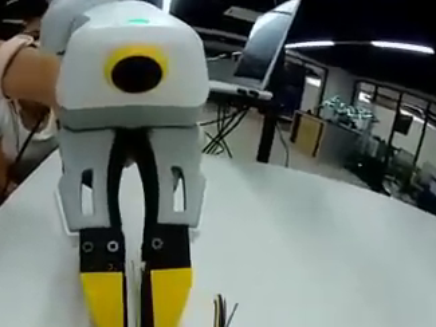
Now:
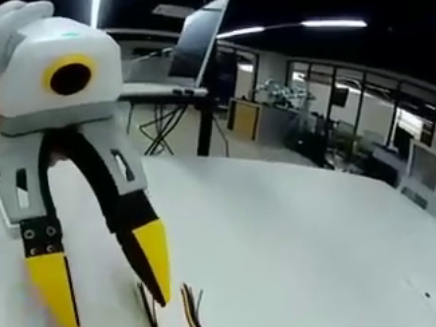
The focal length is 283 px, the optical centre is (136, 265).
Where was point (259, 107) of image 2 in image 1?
[323, 124]
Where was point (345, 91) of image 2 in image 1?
[409, 119]
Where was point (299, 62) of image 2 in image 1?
[366, 83]
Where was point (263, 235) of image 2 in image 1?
[312, 255]
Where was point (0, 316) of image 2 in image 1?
[19, 297]
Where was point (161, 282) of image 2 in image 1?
moved
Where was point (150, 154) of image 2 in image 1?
[208, 153]
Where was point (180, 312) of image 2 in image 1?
[208, 326]
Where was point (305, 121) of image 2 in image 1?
[366, 144]
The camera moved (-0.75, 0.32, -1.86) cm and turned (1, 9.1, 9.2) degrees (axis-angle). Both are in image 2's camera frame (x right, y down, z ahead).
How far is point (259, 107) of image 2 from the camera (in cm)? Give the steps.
Same point in image 1: (323, 124)
Lens distortion: too large to triangulate
Depth ≈ 391.5 cm
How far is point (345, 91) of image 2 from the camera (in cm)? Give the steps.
Same point in image 1: (409, 119)
Lens distortion: too large to triangulate
Depth ≈ 297.7 cm
